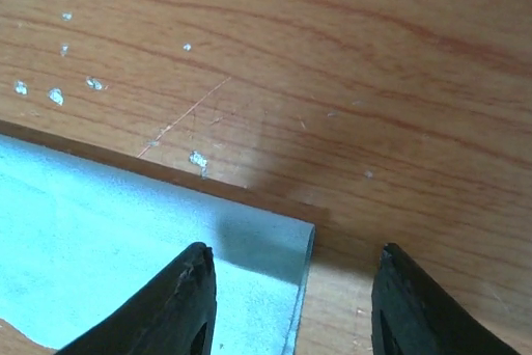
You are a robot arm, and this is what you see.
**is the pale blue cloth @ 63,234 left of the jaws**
Yes

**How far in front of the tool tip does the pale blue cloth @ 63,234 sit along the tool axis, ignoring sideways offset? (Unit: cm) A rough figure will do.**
Something like 2 centimeters.

